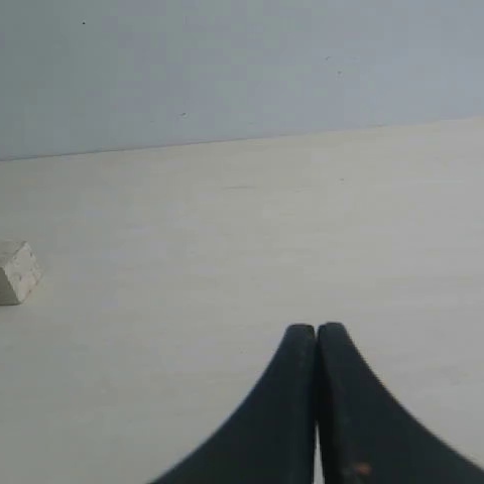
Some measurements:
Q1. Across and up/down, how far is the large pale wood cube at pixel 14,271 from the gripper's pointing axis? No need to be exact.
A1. Shift 24 cm left and 11 cm down.

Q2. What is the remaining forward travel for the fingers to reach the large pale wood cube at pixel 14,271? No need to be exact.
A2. I'd say 28 cm.

